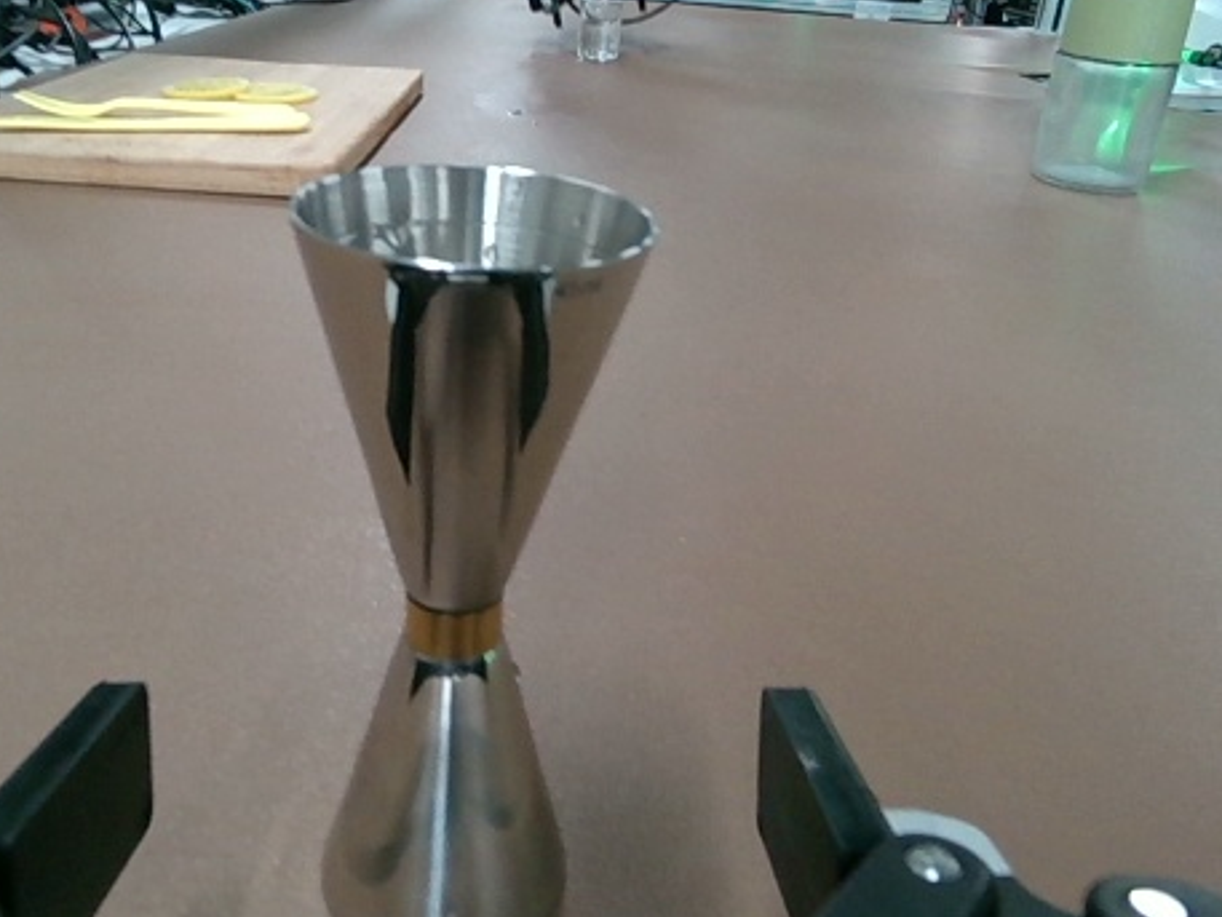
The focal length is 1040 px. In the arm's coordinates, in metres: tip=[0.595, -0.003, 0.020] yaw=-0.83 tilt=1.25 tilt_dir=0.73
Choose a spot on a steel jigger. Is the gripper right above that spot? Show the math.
Steel jigger: pixel (458, 544)
Going straight down, the gripper lands at: (459, 705)
Error right in the image ~ 0.001 m
Error up in the image ~ -0.013 m (measured parallel to the ground, though from here the point appears above the landing spot)
Image right, in the arm's axes = (cos(yaw), sin(yaw)) = (cos(-0.83), sin(-0.83)) = (0.675, -0.738)
Image up, in the arm's axes = (-sin(yaw), cos(yaw)) = (0.738, 0.675)
Move = error right * image right + error up * image up = 0.001 * (0.675, -0.738) + (-0.013) * (0.738, 0.675) = (-0.009, -0.010) m
Goal = tip + move = (0.595, -0.003) + (-0.009, -0.010) = (0.586, -0.013) m
Distance to move = sqrt((-0.009)**2 + (-0.010)**2) = 0.013 m
Lined up (within 0.02 m)? 0.013 < 0.02, so yes
